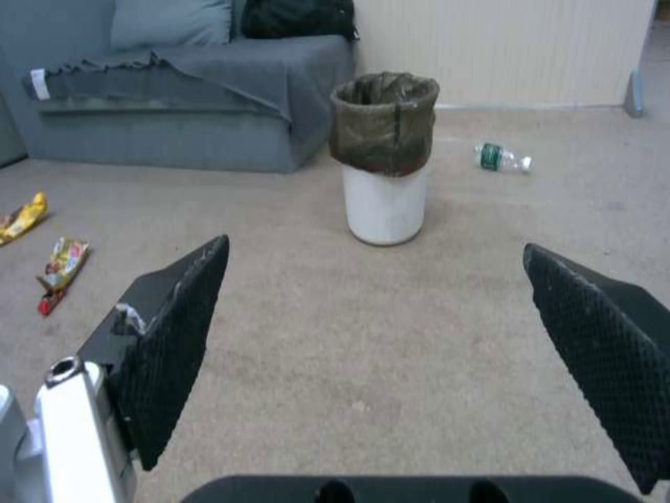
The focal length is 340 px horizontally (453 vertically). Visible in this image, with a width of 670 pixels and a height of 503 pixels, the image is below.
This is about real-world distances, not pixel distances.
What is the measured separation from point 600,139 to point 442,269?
93.0 cm

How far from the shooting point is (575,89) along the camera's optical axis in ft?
4.905

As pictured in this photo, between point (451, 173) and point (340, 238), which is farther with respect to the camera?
point (451, 173)

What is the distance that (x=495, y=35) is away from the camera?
1511mm

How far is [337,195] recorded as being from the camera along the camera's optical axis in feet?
3.481

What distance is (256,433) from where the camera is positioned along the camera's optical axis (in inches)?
19.79

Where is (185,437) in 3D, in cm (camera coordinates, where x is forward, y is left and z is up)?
(50.5, 21.7, -19.7)

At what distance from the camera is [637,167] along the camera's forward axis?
3.373 ft

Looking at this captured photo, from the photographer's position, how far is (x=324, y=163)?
1256 mm

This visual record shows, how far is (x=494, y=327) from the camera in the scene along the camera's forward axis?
0.613 m

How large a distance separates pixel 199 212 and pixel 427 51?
3.938ft

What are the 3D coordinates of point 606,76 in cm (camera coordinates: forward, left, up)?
(144.5, -116.0, 58.3)

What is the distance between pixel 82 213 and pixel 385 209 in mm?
1012

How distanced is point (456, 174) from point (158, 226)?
0.926m

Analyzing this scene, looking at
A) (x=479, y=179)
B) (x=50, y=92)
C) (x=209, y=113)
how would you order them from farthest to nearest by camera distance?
(x=50, y=92) > (x=209, y=113) > (x=479, y=179)

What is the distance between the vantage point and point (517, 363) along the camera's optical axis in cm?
55.4

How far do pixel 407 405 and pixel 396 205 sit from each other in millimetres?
369

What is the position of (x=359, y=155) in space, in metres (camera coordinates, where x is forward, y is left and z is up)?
(0.744, -0.057, 0.167)

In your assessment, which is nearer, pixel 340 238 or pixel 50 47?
pixel 340 238

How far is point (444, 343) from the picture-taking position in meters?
0.599

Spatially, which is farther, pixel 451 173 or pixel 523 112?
pixel 523 112

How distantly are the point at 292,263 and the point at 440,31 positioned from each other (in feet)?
4.085

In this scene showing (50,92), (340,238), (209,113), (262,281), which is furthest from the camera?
(50,92)
